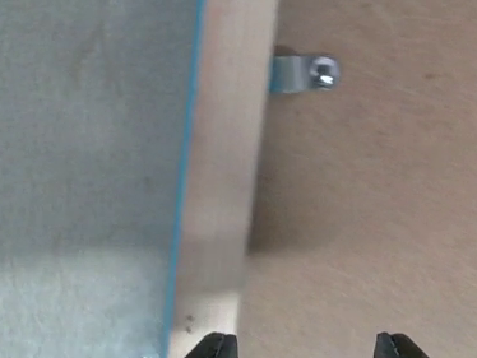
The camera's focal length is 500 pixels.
measured depth of the small metal clip - 11 cm
